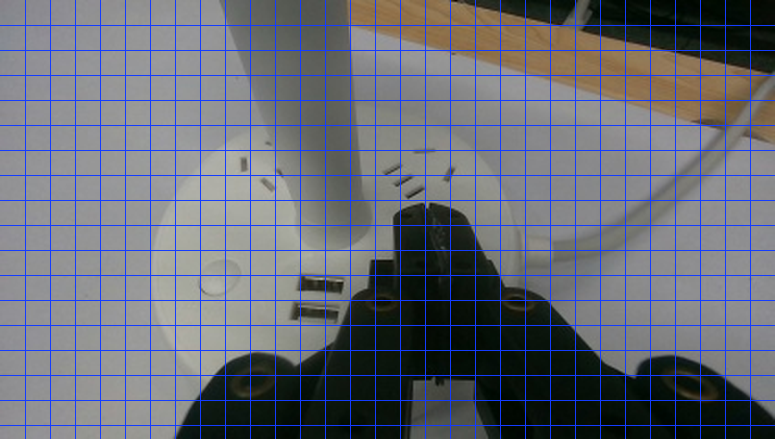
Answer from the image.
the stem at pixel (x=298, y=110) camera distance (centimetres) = 8
